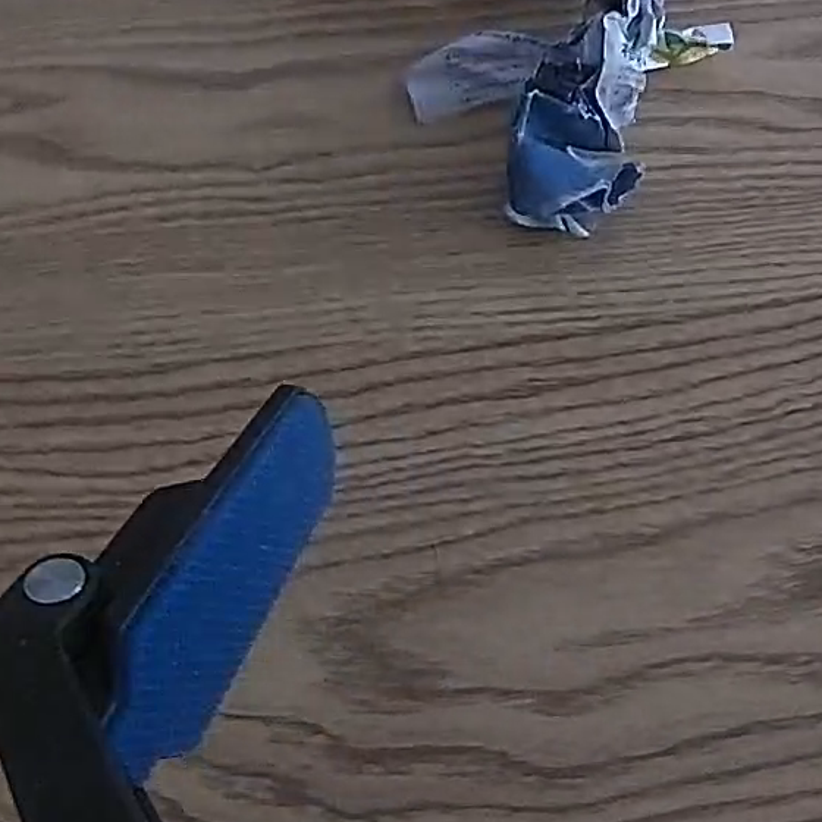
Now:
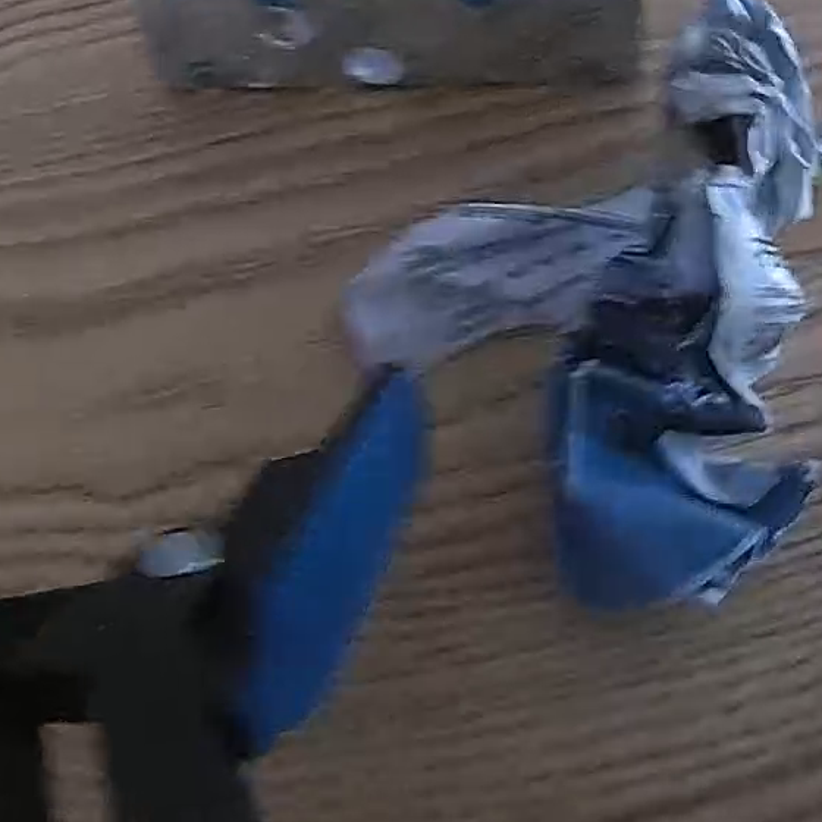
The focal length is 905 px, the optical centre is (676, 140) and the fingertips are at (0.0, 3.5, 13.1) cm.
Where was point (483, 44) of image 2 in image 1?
out of view
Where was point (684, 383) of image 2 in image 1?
[579, 105]
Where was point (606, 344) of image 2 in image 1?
[544, 86]
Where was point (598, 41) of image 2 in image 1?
out of view
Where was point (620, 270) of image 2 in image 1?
[555, 51]
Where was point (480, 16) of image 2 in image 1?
out of view
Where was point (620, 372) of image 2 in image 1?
[549, 96]
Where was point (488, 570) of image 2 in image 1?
[467, 213]
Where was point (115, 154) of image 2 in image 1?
[258, 2]
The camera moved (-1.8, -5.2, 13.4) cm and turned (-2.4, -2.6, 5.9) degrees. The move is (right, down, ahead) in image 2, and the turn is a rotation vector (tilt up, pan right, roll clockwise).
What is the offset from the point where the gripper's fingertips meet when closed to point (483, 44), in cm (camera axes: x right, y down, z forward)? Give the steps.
Same point in image 1: out of view, so can't triangulate
Estimated depth ≈ 18.6 cm
Right of the camera = (x - centre x) * depth / focal length = (483 - 676) * 18.6 / 905 = -4.0 cm
Down from the camera = (y - centre y) * depth / focal length = (44 - 140) * 18.6 / 905 = -2.0 cm
Offset = (right, down, depth) - fingertips = (-4.0, -2.0, 18.6) - (0.0, 3.5, 13.1) = (-4.0, -5.5, 5.5) cm
Between the fingers? no
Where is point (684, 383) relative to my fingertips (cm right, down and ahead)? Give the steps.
Same point in image 1: (579, 105)
Lens distortion: small
With the camera's turn undone = (579, 105) rotated by (2.4, 2.6, -5.9) degrees = (615, 75)
Parallax in y = 75 - 383 = -308 px
Pixels from centre = 75 - 140 = -65 px
Depth = (focal length * move down - pixels from centre * move ahead) / parallax = (905 * (-5.2) - (-65) * 13.4) / (-308) = (-4706 - (-871)) / (-308) = -3835 / (-308) = 12.5 cm
Right of the camera = (x - centre x) * depth / focal length = (684 - 676) * 12.5 / 905 = 0.1 cm
Down from the camera = (y - centre y) * depth / focal length = (383 - 140) * 12.5 / 905 = 3.4 cm
Offset = (right, down, depth) - fingertips = (0.1, 3.4, 12.5) - (0.0, 3.5, 13.1) = (0.1, -0.1, -0.6) cm
Between the fingers? yes
